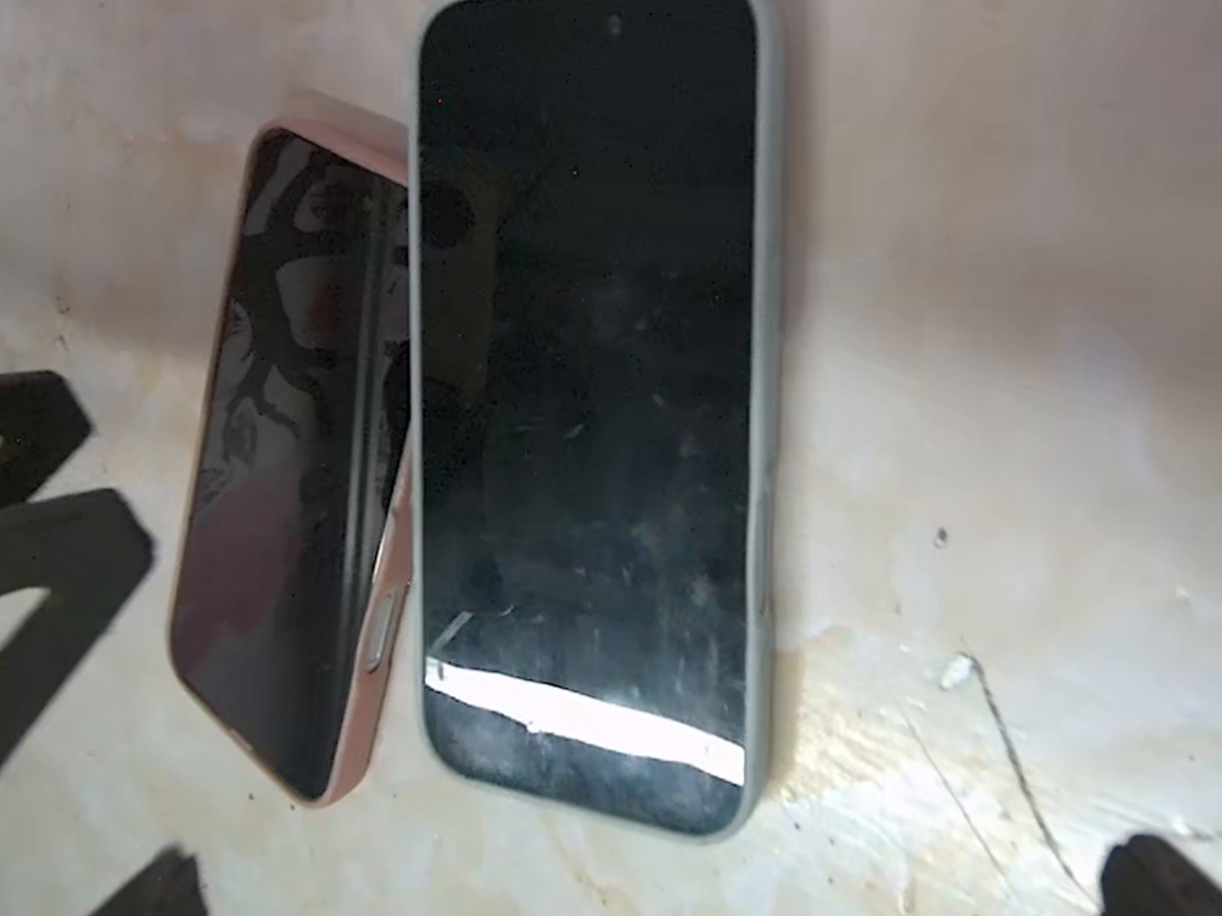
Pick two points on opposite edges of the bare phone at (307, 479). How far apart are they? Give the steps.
True span ≈ 15.1 cm
Edge pixels: (262, 765), (362, 136)
Span in pixels = √((362 − 262)² + (765 − 136)²) = 637 px
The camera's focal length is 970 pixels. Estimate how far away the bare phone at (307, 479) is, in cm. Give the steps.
Distance from the camera = focal length × true span / span in pixels = 970 × 15.1 / 637 = 23.0 cm
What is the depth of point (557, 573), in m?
0.19
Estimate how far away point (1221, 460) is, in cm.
14.0
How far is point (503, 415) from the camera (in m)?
0.19
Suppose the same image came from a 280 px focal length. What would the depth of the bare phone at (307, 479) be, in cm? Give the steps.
Distance from the camera = focal length × true span / span in pixels = 280 × 15.1 / 637 = 6.6 cm
